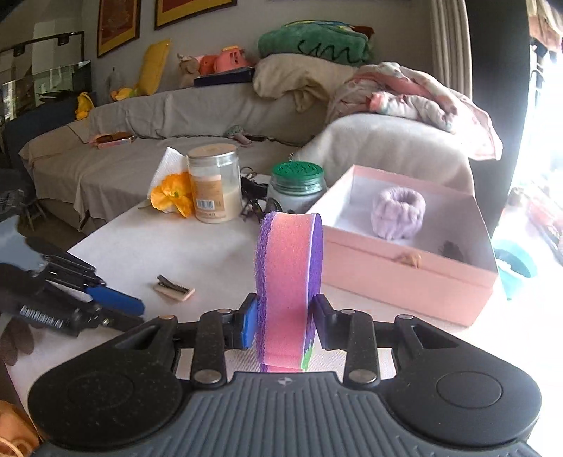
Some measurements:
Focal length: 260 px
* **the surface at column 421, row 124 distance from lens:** 0.44 metres
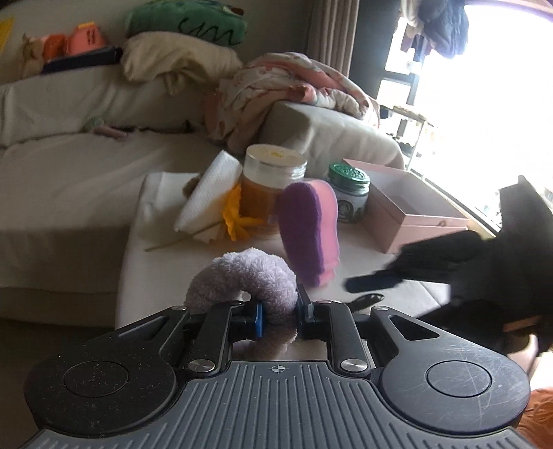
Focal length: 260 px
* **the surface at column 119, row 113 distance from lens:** 0.77 metres
